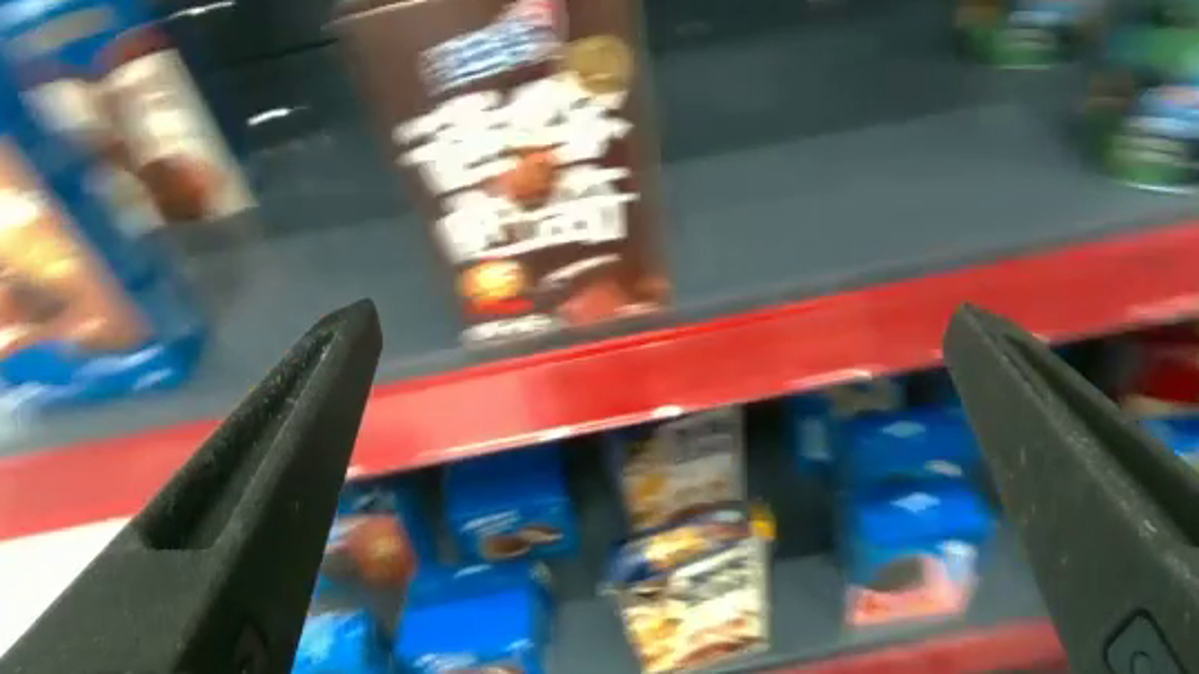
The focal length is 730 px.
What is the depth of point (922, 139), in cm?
39.2
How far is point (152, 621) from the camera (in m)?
0.069
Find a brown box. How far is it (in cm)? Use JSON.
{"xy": [494, 45], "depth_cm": 23.4}
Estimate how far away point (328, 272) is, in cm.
38.2
